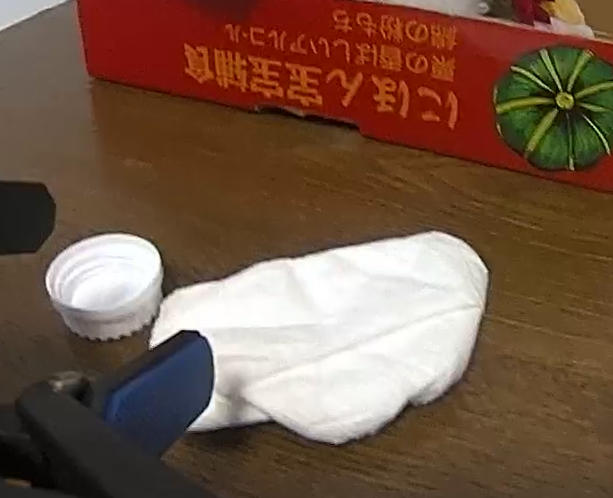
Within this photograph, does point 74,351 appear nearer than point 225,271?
Yes

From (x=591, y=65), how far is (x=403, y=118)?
90 mm

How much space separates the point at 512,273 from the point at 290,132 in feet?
0.458

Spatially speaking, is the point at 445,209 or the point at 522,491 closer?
the point at 522,491

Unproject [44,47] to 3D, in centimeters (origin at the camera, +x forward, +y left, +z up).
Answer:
(45.9, 19.3, 13.7)

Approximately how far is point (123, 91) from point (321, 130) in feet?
0.421

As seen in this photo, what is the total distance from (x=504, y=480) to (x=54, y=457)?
12.7 centimetres

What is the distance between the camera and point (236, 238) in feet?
0.872

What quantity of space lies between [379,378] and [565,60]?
5.99 inches

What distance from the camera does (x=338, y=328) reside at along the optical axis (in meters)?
0.205

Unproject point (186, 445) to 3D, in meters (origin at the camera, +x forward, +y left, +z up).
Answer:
(0.188, 0.035, -0.055)

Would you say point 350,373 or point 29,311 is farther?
point 29,311

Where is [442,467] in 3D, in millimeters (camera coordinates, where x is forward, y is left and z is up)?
(177, -34, -59)

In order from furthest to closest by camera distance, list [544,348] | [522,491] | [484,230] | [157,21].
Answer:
[157,21]
[484,230]
[544,348]
[522,491]

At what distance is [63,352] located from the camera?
21.8cm

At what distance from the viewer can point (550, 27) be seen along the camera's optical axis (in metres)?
0.320

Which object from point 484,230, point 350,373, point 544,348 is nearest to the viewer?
point 350,373

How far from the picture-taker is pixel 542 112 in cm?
27.0

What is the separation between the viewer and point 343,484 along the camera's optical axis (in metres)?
0.175

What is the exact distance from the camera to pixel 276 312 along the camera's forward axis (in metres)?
0.214

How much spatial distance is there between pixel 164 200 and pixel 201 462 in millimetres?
137

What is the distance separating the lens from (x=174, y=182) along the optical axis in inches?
11.87

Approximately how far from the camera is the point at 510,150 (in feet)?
0.947
